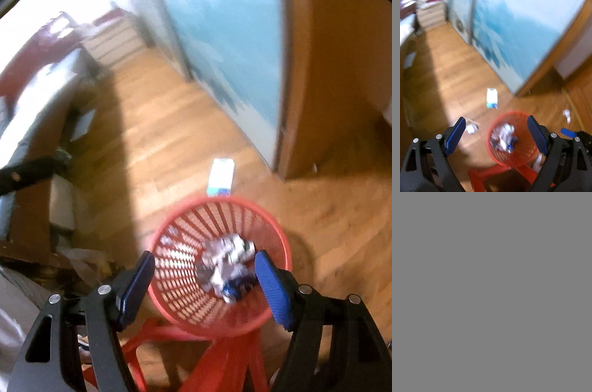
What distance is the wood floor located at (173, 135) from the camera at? ~799 millimeters
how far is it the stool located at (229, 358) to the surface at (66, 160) ~1294 millimeters
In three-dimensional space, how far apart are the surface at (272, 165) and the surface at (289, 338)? ~561 millimeters
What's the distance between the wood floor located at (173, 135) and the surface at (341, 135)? ~683 millimeters
